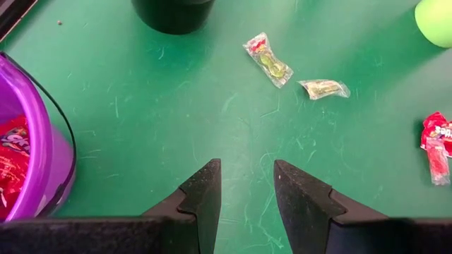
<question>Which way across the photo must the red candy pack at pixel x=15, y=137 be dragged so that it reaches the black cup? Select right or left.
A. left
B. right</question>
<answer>B.</answer>
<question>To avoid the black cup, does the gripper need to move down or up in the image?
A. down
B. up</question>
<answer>A.</answer>
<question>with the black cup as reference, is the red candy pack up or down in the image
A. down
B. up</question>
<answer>A.</answer>
